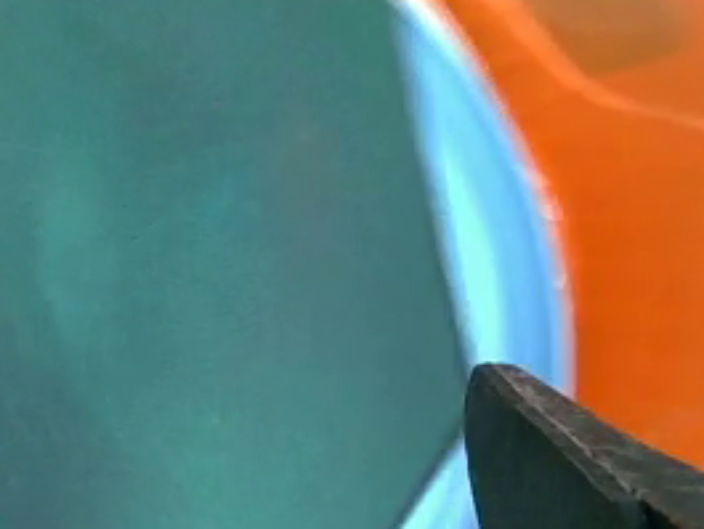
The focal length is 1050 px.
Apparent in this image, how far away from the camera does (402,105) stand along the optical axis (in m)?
0.237

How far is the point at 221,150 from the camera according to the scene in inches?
7.55

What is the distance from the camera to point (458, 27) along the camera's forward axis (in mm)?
317

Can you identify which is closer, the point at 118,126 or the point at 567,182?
the point at 118,126

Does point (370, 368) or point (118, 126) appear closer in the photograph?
point (118, 126)

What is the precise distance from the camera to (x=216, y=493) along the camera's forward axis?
0.185 meters

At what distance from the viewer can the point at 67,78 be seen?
0.541 ft

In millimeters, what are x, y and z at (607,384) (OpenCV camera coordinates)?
(79, 38, 342)

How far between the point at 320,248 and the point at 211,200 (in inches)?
1.20

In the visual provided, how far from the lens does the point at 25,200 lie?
15.7 cm

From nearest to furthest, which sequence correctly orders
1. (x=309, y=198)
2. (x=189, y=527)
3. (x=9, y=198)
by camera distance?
(x=9, y=198)
(x=189, y=527)
(x=309, y=198)

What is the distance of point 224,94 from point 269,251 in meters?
0.031

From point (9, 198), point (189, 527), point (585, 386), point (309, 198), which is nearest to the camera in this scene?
point (9, 198)

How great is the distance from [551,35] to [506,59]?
0.057ft

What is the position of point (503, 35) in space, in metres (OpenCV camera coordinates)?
(0.044, -0.067, 0.315)

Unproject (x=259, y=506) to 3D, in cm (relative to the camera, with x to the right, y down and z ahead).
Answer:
(-1.8, 4.5, 19.4)

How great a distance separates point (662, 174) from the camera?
323 millimetres

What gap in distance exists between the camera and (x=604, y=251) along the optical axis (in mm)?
352

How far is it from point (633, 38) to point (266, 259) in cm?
14.6

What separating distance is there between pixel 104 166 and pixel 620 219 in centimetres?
21.3

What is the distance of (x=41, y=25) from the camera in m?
0.162

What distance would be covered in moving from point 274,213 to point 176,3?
1.73 inches
